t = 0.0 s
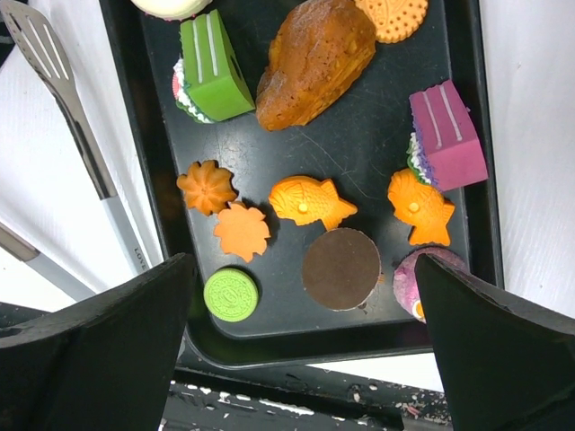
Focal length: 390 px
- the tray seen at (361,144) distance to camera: 279 mm
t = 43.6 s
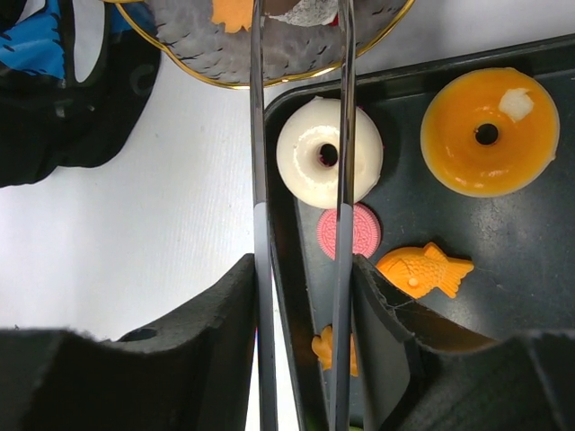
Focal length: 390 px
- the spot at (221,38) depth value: 268 mm
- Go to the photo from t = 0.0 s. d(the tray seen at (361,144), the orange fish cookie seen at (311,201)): 56 mm
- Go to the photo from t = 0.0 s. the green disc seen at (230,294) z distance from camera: 311 mm
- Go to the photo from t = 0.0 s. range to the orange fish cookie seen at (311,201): 277 mm
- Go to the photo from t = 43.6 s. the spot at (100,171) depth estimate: 347 mm
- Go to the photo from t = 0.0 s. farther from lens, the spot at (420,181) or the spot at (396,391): the spot at (396,391)
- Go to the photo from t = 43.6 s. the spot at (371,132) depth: 229 mm
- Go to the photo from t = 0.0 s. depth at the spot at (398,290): 282 mm
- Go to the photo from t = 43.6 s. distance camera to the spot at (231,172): 301 mm
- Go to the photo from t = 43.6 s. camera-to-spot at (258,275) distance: 124 mm
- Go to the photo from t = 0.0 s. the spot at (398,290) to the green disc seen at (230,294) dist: 130 mm
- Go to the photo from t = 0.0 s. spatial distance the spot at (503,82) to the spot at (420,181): 90 mm
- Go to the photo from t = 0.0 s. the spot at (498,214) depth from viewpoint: 249 mm
